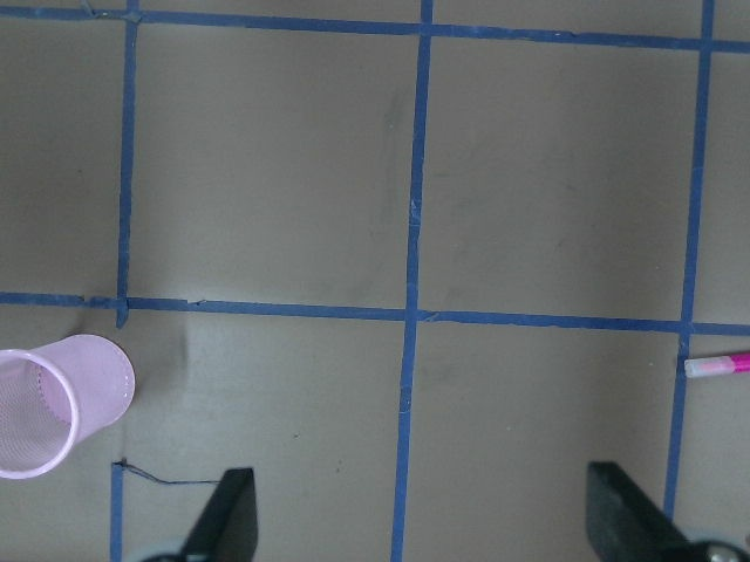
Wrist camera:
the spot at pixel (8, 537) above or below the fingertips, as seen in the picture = below
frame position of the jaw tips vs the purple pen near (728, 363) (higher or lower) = lower
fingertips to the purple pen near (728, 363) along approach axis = 11.9 inches
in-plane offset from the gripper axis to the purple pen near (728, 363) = right 11.3 inches, then down 1.8 inches
